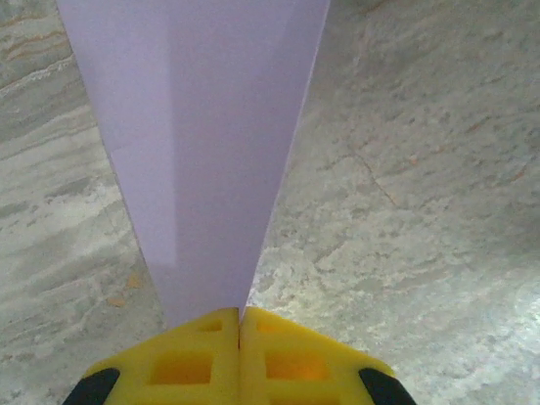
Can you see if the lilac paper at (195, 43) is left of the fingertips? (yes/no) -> yes
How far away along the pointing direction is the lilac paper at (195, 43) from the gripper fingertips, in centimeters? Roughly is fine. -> ~5 centimeters
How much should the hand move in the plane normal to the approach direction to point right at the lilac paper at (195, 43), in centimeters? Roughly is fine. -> 1 centimeter left / 6 centimeters up
